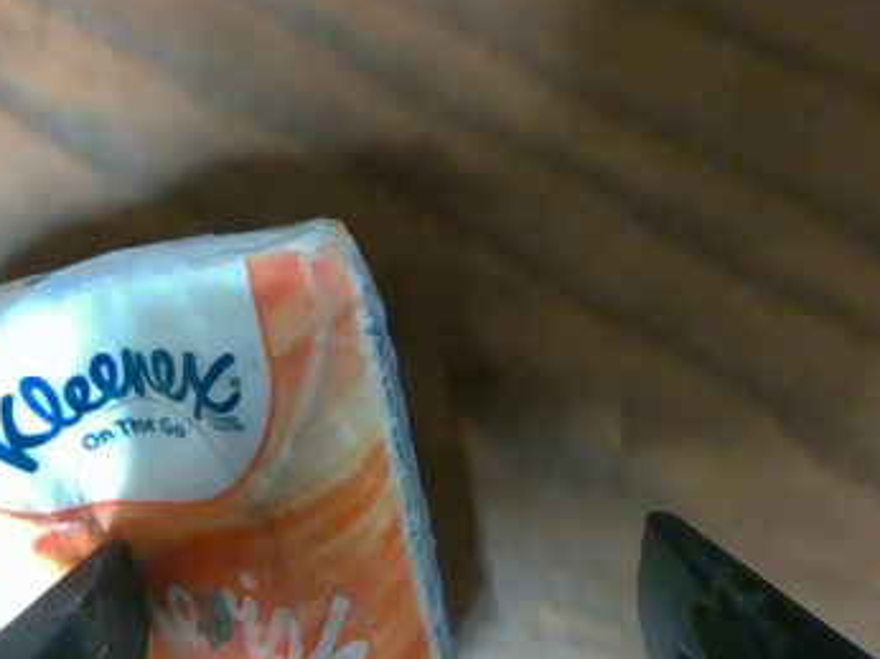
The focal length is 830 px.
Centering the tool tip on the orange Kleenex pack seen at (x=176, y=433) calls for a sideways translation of 2.0 centimetres to the left.
